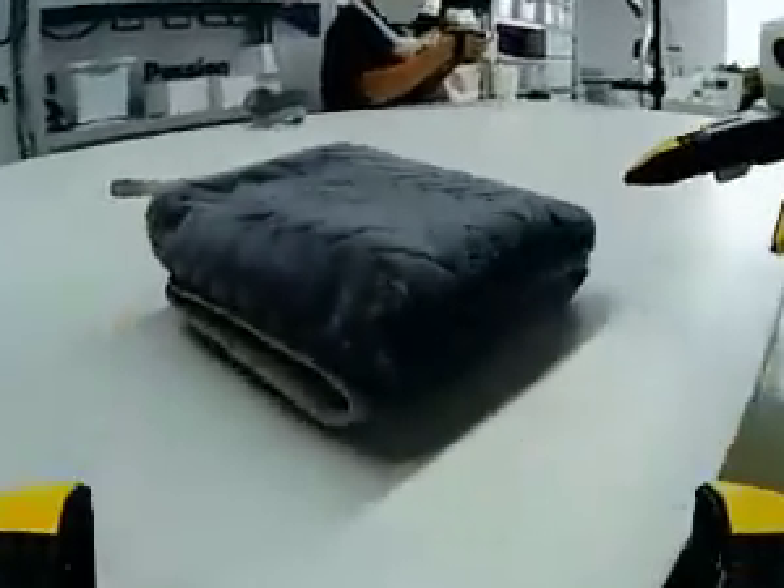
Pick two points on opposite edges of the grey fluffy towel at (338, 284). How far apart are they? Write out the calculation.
Physical size ≈ 20.0 cm
Edge pixels: (189, 322), (593, 221)
Size in pixels = √((593 − 189)² + (322 − 221)²) = 416 px
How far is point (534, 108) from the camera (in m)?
1.54
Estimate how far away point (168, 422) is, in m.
0.19
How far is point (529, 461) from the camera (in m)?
0.17
